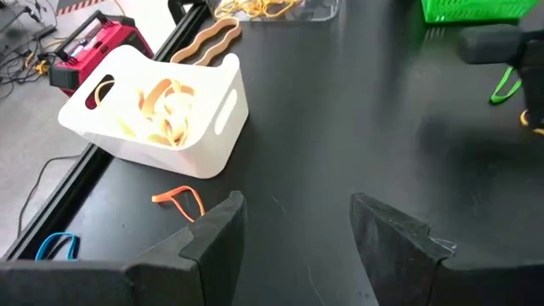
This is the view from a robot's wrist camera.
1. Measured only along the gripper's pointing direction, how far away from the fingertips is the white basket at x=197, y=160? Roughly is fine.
around 18 centimeters
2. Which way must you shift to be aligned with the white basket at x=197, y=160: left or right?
left
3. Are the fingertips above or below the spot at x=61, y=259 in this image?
above
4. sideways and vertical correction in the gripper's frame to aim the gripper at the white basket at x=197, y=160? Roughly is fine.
9 centimeters left, 5 centimeters down
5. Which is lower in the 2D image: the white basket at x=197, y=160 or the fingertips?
the fingertips
